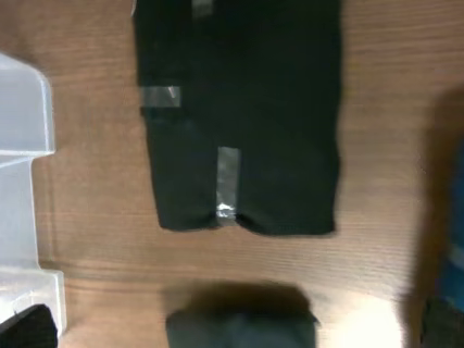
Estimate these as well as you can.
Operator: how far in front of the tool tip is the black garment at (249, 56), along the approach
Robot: 0.15 m
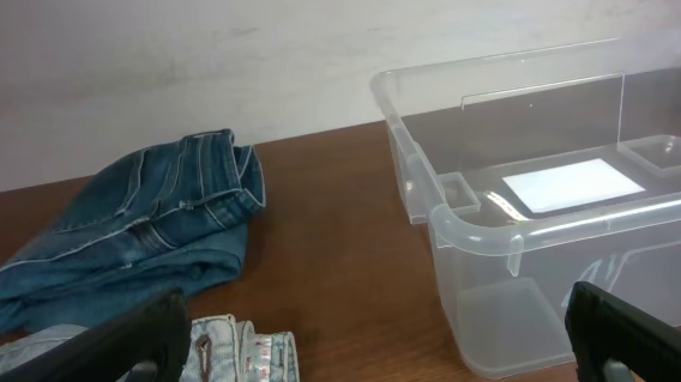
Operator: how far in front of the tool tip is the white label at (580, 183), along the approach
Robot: 0.30 m
